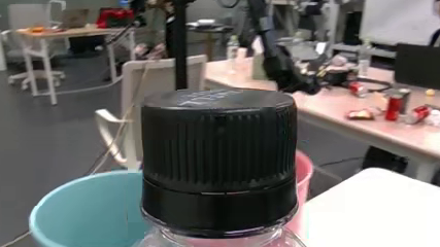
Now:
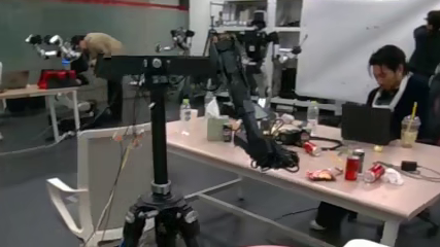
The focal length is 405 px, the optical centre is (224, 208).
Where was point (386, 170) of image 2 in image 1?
[432, 112]
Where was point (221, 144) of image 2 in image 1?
[264, 82]
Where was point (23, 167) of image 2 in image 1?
[82, 105]
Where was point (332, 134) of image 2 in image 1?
[383, 76]
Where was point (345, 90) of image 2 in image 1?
[416, 35]
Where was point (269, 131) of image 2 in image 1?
[316, 72]
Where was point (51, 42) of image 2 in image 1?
out of view
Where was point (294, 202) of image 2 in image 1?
[342, 150]
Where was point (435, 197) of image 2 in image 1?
out of view
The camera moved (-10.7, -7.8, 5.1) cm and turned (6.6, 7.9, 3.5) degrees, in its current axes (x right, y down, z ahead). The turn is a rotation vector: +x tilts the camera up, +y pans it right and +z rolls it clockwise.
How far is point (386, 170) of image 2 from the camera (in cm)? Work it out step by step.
Same point in image 1: (432, 112)
Lens distortion: small
Corrected for the turn = (432, 112) rotated by (-6.6, -7.9, -3.5) degrees = (358, 154)
Parallax in x = 358 - 386 = -28 px
Pixels from centre = 358 - 224 = 134 px
Depth = (focal length · move right - pixels from centre · move ahead) / parallax = (405 · (-10.7) - 134 · 5.1) / (-28) = (-4333.5 - 683.4) / (-28) = -5016.9 / (-28) = 179.2 cm
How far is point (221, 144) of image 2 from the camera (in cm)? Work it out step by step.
Same point in image 1: (264, 82)
Lens distortion: small
Corrected for the turn = (264, 82) rotated by (-6.6, -7.9, -3.5) degrees = (202, 131)
Parallax in x = 202 - 221 = -19 px
Pixels from centre = 202 - 224 = -22 px
Depth = (focal length · move right - pixels from centre · move ahead) / parallax = (405 · (-10.7) - (-22) · 5.1) / (-19) = (-4333.5 - (-112.2)) / (-19) = -4221.3 / (-19) = 222.2 cm
